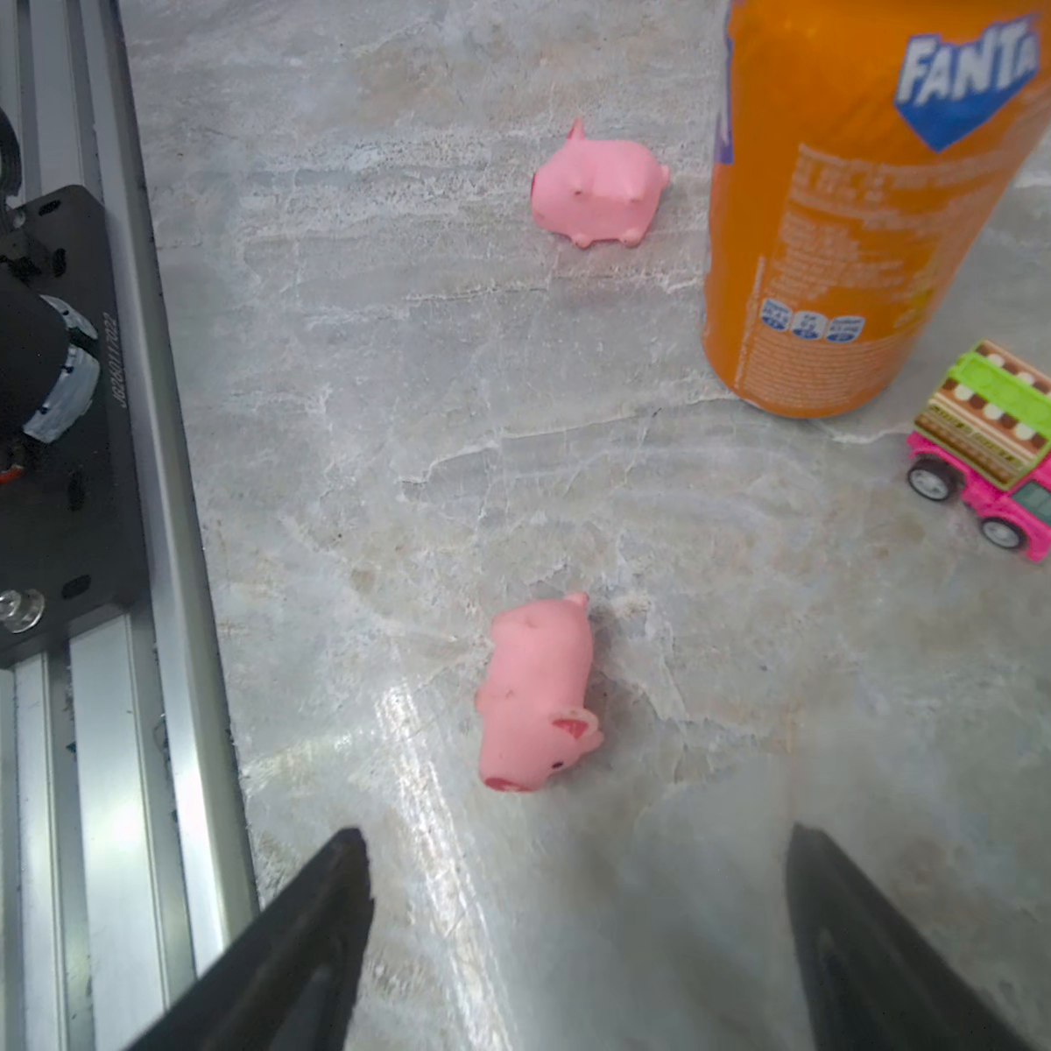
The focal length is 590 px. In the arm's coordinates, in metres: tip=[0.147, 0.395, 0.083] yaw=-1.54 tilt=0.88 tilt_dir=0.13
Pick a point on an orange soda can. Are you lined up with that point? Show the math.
Orange soda can: pixel (865, 200)
Spot straight below the gripper: (602, 832)
Offset right in the picture ≈ 0.060 m
Offset up in the picture ≈ 0.107 m
Picture right, in the arm's axes = (cos(yaw), sin(yaw)) = (cos(-1.54), sin(-1.54)) = (0.031, -1.000)
Picture up, in the arm's axes = (-sin(yaw), cos(yaw)) = (1.000, 0.031)
Move = offset right × picture right + offset up × picture up = 0.060 × (0.031, -1.000) + 0.107 × (1.000, 0.031) = (0.109, -0.057) m
New position = tip + move = (0.147, 0.395) + (0.109, -0.057) = (0.256, 0.338) m
Length of the move = √(0.109² + (-0.057)²) = 0.123 m
Lined up (within 0.02 m)? 0.123 ≥ 0.02, so no
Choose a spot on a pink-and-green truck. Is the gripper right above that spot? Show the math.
Pink-and-green truck: pixel (1007, 449)
Spot straight below the gripper: (602, 832)
Offset right in the picture ≈ 0.107 m
Offset up in the picture ≈ 0.083 m
Picture right, in the arm's axes = (cos(yaw), sin(yaw)) = (cos(-1.54), sin(-1.54)) = (0.031, -1.000)
Picture up, in the arm's axes = (-sin(yaw), cos(yaw)) = (1.000, 0.031)
Move = offset right × picture right + offset up × picture up = 0.107 × (0.031, -1.000) + 0.083 × (1.000, 0.031) = (0.086, -0.104) m
New position = tip + move = (0.147, 0.395) + (0.086, -0.104) = (0.233, 0.291) m
Length of the move = √(0.086² + (-0.104)²) = 0.135 m
Lined up (within 0.02 m)? 0.135 ≥ 0.02, so no
